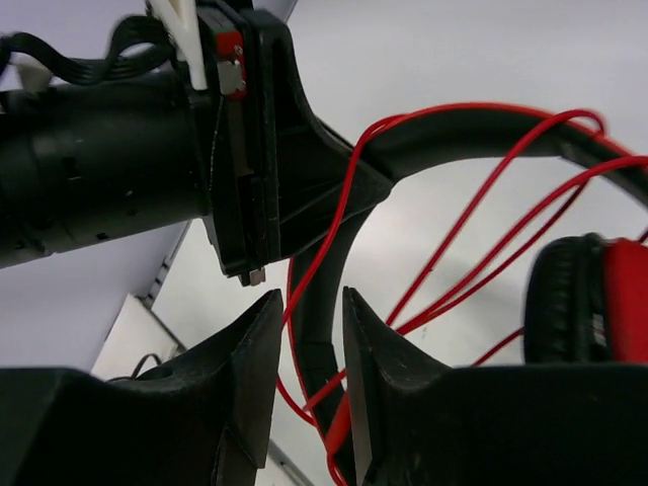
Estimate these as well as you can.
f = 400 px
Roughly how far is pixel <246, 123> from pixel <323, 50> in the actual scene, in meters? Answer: 0.483
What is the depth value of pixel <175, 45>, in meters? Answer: 0.109
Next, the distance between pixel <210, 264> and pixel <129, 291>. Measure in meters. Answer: 0.223
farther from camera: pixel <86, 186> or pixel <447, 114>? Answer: pixel <447, 114>
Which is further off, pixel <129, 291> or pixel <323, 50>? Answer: pixel <129, 291>
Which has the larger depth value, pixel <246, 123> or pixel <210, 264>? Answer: pixel <210, 264>
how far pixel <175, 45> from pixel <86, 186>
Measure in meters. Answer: 0.052
